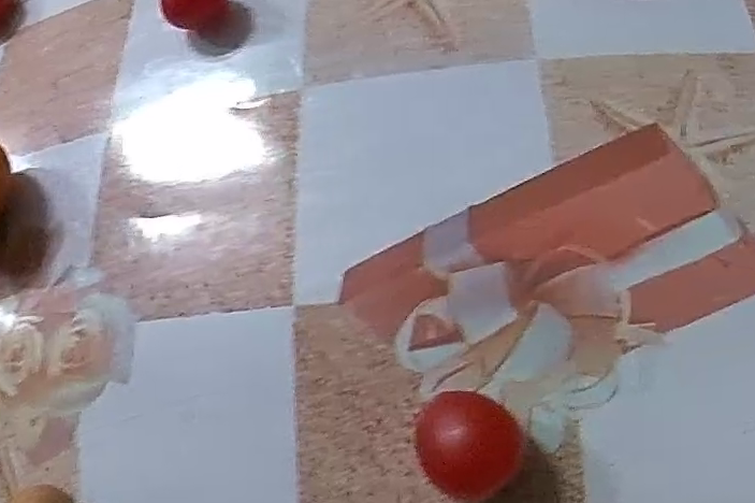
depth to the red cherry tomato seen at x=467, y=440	130 millimeters.
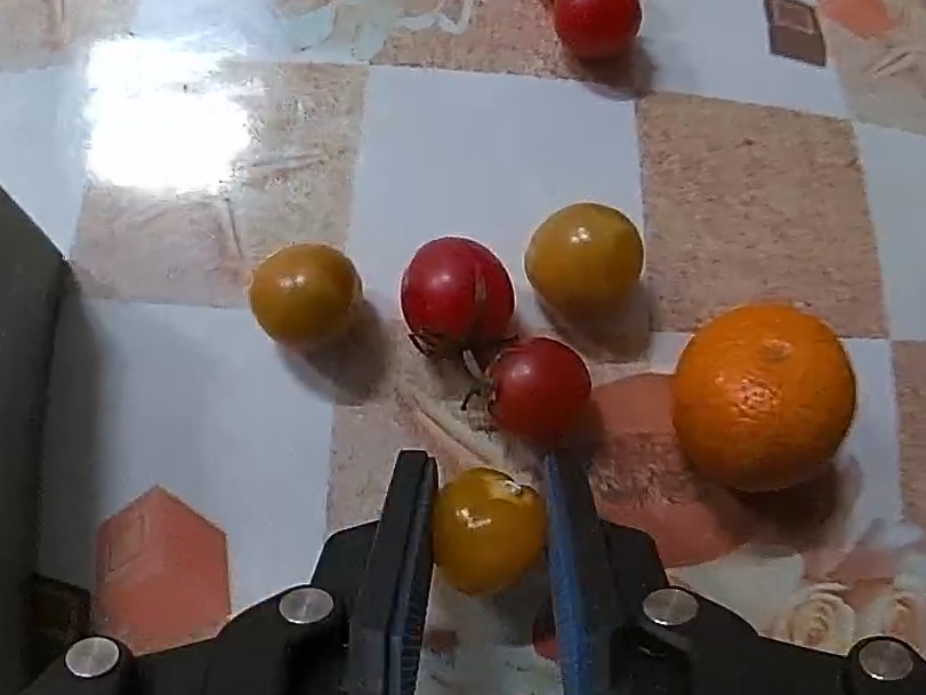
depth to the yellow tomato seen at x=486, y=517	111 millimeters.
